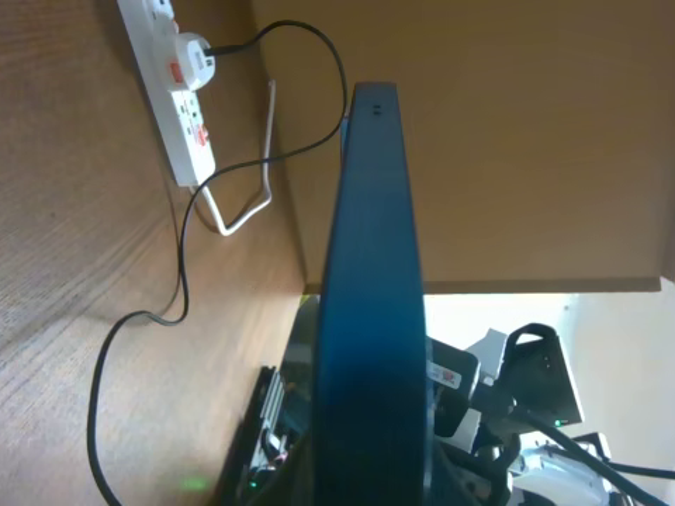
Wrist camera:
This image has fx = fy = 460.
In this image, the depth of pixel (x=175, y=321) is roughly 49.2 cm.
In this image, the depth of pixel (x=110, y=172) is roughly 40.6 cm.
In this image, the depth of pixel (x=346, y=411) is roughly 6.2 cm.
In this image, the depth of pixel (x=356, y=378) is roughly 6.2 cm.
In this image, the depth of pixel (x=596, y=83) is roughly 73.3 cm.
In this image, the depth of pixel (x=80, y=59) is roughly 38.0 cm.
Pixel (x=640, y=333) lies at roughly 288.5 cm from the camera.
